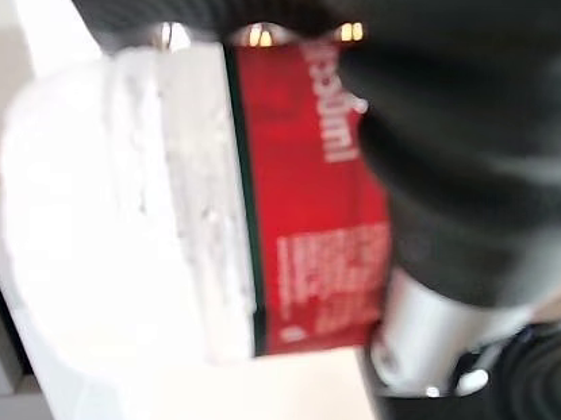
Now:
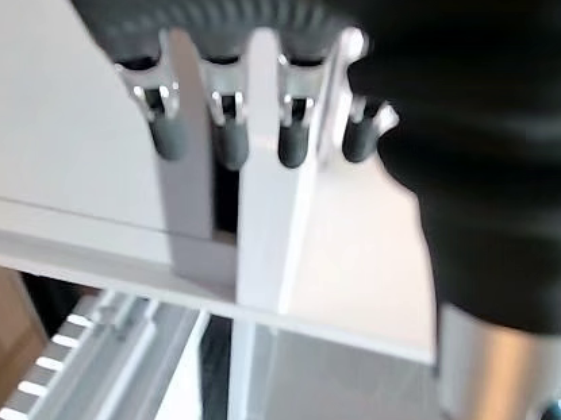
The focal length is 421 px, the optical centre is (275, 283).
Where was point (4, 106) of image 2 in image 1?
out of view
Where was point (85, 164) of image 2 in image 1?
out of view
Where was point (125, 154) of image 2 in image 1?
out of view
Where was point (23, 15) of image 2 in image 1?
out of view
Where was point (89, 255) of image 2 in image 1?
out of view
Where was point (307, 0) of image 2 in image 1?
on the gripper
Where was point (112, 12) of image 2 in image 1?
on the gripper
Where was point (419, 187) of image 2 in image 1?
on the gripper
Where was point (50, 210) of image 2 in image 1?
out of view
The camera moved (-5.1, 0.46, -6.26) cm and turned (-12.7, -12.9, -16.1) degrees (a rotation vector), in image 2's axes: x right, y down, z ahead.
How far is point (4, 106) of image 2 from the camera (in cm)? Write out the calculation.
In image 1: out of view, so can't triangulate
Depth by eye ≈ 34.1 cm
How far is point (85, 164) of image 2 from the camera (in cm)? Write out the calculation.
In image 1: out of view, so can't triangulate
Depth by eye ≈ 35.7 cm
